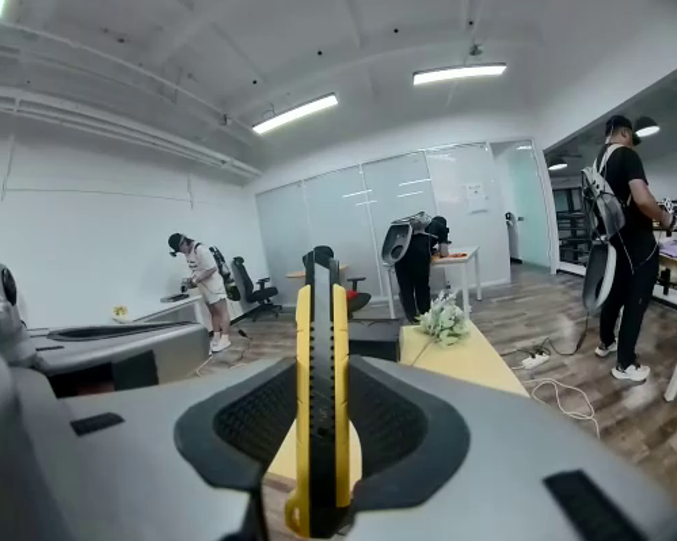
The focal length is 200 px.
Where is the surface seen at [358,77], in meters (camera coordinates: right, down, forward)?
(0.377, -3.022, 2.481)

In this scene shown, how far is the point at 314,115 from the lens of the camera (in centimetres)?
325.8

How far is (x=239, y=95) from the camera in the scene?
244.7 centimetres

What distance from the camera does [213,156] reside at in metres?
2.550

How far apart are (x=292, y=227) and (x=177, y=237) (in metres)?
2.112

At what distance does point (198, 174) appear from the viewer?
9.156 feet

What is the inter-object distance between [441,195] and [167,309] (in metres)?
4.017

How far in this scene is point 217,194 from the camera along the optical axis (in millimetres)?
3173

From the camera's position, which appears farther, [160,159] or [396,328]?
[160,159]

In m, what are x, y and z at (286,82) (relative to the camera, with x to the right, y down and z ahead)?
(-0.707, -2.741, 2.250)

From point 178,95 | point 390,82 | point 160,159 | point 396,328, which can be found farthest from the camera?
point 390,82

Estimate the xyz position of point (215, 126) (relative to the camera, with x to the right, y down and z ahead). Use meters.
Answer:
(-1.967, -2.319, 2.527)

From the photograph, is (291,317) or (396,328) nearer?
(396,328)

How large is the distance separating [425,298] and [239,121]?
3.336 meters

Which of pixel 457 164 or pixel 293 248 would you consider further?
pixel 293 248

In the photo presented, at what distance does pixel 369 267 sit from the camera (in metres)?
3.509

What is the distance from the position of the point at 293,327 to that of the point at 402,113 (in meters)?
3.974

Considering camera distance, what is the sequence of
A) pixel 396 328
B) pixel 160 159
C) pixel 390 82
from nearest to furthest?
pixel 396 328 → pixel 160 159 → pixel 390 82

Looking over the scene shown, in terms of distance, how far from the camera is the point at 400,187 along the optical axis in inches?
125.16

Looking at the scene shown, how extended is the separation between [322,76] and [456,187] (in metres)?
2.650

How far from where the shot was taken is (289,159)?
11.755ft

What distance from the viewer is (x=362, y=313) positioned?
3064mm

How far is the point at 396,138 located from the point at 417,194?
40.65 inches
